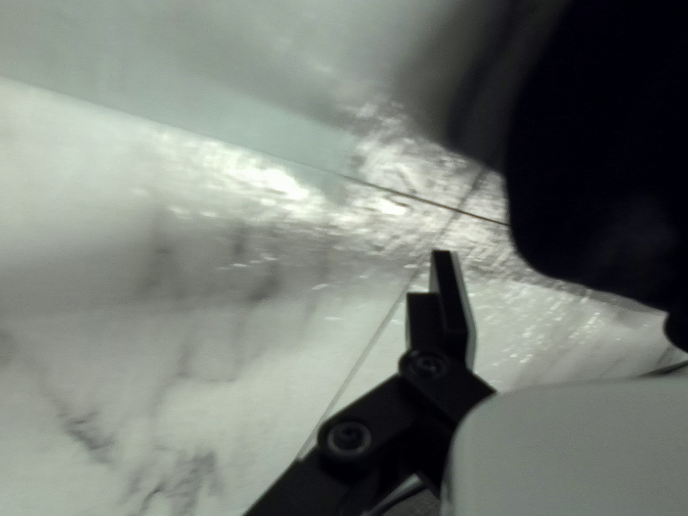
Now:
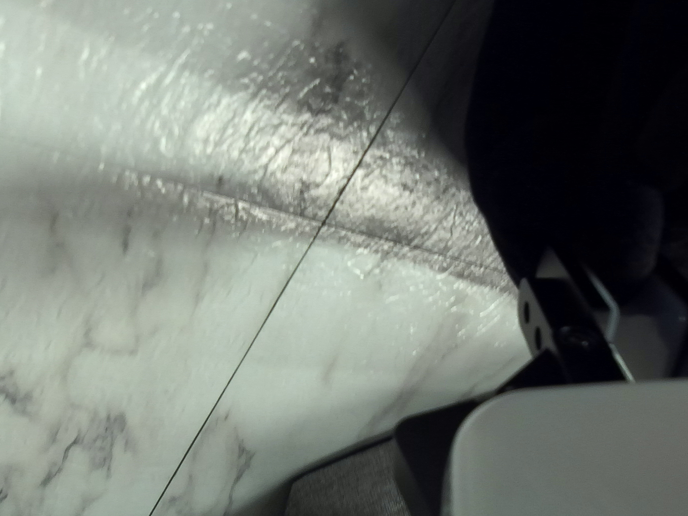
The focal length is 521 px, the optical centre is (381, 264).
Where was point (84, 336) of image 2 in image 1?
[179, 363]
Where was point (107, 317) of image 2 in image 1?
[207, 339]
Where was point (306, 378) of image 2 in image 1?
hidden
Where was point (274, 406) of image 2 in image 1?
hidden
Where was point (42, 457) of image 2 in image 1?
[120, 509]
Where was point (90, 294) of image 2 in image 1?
[191, 312]
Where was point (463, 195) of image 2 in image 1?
hidden
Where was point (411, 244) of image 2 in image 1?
hidden
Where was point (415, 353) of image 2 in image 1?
[524, 362]
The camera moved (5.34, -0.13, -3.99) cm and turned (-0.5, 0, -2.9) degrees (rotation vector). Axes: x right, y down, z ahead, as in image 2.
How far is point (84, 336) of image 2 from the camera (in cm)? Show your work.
In image 1: (179, 363)
Lens distortion: small
Corrected for the turn = (179, 363) rotated by (0.5, 0, 2.9) degrees = (175, 348)
Shift in x = 175 - 84 = 91 px
Pixels from centre = 175 - 381 = -206 px
Depth = (focal length * move right - pixels from centre * move ahead) / shift = (521 * 5.34 - (-206) * (-3.99)) / 91 = (2782.14 - 821.94) / 91 = 1960.2 / 91 = 21.5 cm
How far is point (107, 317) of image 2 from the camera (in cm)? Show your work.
In image 1: (207, 339)
Lens distortion: small
Corrected for the turn = (207, 339) rotated by (0.5, 0, 2.9) degrees = (204, 325)
Shift in x = 204 - 107 = 97 px
Pixels from centre = 204 - 381 = -177 px
Depth = (focal length * move right - pixels from centre * move ahead) / shift = (521 * 5.34 - (-177) * (-3.99)) / 97 = (2782.14 - 706.23) / 97 = 2075.91 / 97 = 21.4 cm
